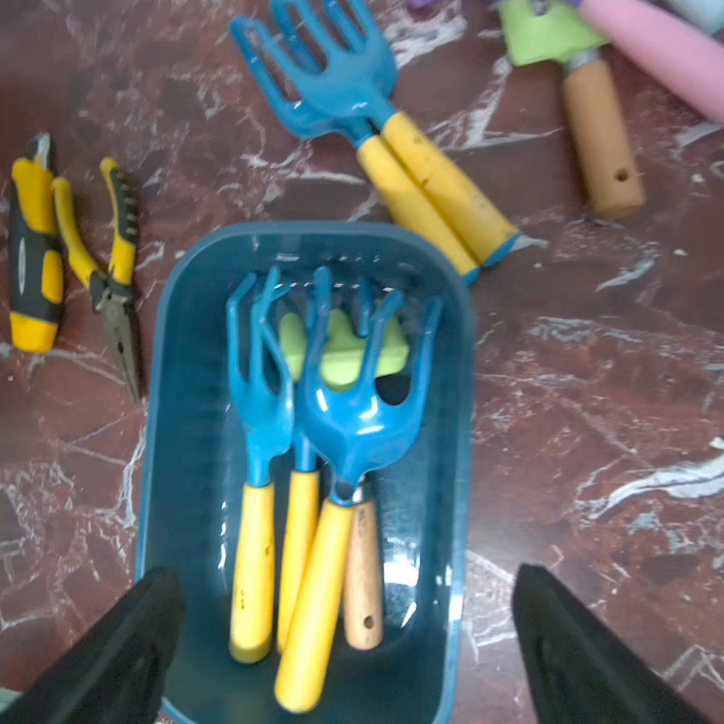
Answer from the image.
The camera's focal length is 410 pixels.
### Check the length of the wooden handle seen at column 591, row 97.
I make the wooden handle seen at column 591, row 97 about 8.4cm.

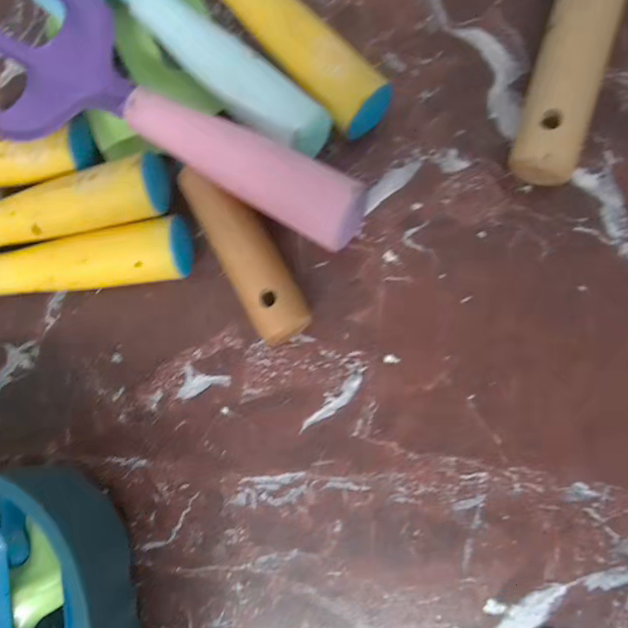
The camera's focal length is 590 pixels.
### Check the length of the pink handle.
I make the pink handle about 10.4cm.

